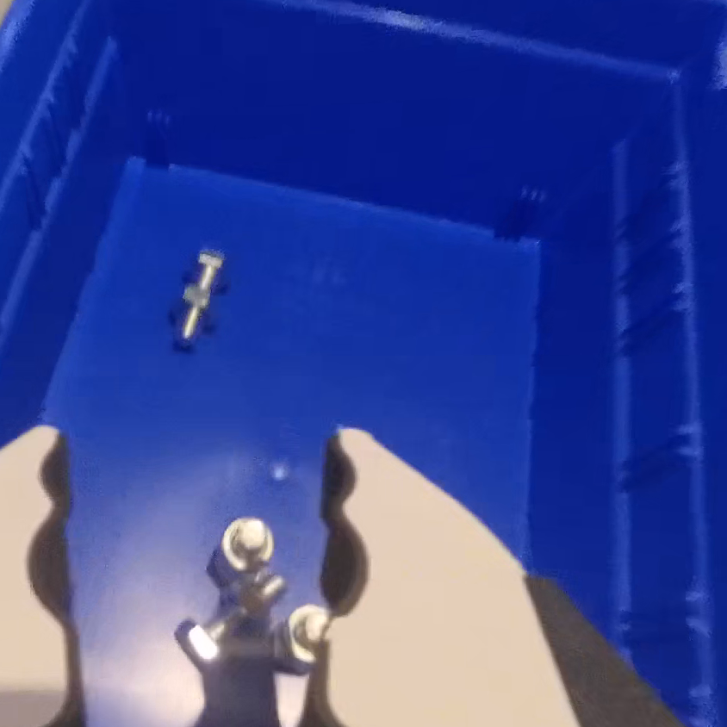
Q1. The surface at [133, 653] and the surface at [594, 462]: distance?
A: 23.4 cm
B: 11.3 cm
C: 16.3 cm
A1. C

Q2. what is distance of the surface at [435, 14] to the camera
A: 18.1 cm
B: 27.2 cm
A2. B

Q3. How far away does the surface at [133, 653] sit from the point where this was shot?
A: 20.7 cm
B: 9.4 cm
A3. A

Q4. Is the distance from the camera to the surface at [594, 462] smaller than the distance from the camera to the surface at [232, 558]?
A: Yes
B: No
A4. B

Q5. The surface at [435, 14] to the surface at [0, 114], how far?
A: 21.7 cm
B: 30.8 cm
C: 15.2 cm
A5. C

